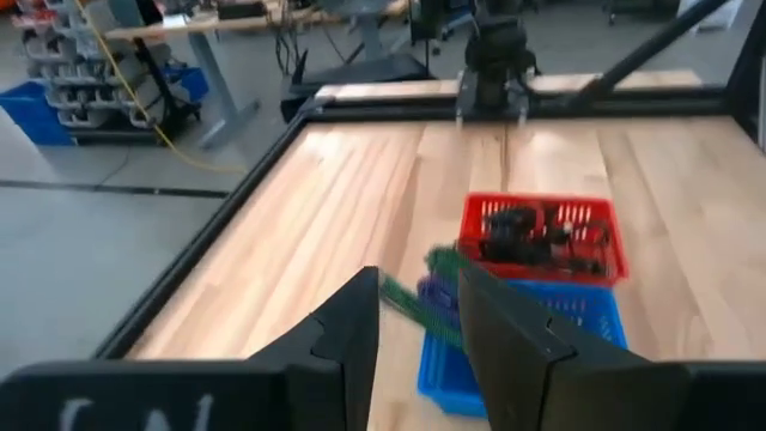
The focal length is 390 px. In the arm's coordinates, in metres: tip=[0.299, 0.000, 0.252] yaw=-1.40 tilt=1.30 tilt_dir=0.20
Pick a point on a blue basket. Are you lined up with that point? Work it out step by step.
Blue basket: pixel (453, 378)
Going straight down, the gripper lands: below the picture
Error right in the picture: about 0.020 m
Error up in the picture: about 0.121 m
Picture right, in the arm's axes = (cos(yaw), sin(yaw)) = (cos(-1.40), sin(-1.40)) = (0.170, -0.985)
Picture up, in the arm's axes = (-sin(yaw), cos(yaw)) = (0.985, 0.170)
Move = error right * picture right + error up * picture up = 0.020 * (0.170, -0.985) + 0.121 * (0.985, 0.170) = (0.123, 0.001) m
New position = tip + move = (0.299, 0.000) + (0.123, 0.001) = (0.422, 0.001) m
Length of the move = sqrt(0.123^2 + 0.001^2) = 0.123 m
Lined up (within 0.02 m)? 0.123 >= 0.02, so no
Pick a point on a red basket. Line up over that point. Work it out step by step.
Red basket: pixel (545, 235)
Going straight down, the gripper lands: below the picture
Error right in the picture: about 0.129 m
Error up in the picture: about 0.229 m
Picture right, in the arm's axes = (cos(yaw), sin(yaw)) = (cos(-1.40), sin(-1.40)) = (0.170, -0.985)
Picture up, in the arm's axes = (-sin(yaw), cos(yaw)) = (0.985, 0.170)
Move = error right * picture right + error up * picture up = 0.129 * (0.170, -0.985) + 0.229 * (0.985, 0.170) = (0.247, -0.088) m
New position = tip + move = (0.299, 0.000) + (0.247, -0.088) = (0.546, -0.088) m
Length of the move = sqrt(0.247^2 + (-0.088)^2) = 0.262 m
Lined up already (within 0.02 m)? 0.262 >= 0.02, so no
